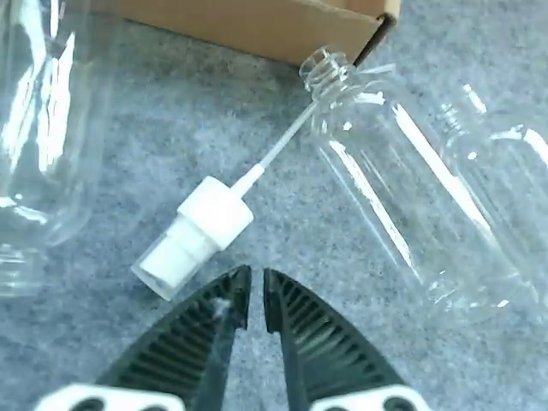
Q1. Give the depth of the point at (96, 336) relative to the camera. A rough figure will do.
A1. Depth: 13 centimetres.

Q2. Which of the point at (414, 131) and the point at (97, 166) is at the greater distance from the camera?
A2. The point at (414, 131), it's more distant.

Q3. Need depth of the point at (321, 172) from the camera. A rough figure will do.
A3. The depth is 16 centimetres.

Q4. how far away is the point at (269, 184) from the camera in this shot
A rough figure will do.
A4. Close to 15 centimetres.

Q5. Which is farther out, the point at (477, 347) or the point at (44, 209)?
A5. It would be the point at (477, 347).

